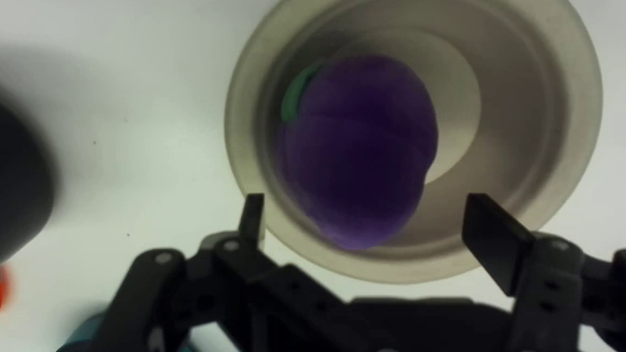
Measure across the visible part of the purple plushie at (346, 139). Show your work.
Actual size ≈ 5.7 cm
Endpoints: (297, 110), (423, 186)
Apparent size = √((423 - 297)² + (186 - 110)²) = 147 px
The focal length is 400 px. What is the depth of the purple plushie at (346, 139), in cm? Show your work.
Depth = focal length × actual size / apparent size = 400 × 5.7 / 147 = 15.5 cm
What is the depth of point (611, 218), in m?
0.222
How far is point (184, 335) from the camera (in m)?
0.117
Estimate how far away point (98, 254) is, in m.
0.278
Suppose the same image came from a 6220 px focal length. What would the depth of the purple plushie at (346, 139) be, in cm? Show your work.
Depth = focal length × actual size / apparent size = 6220 × 5.7 / 147 = 241.2 cm
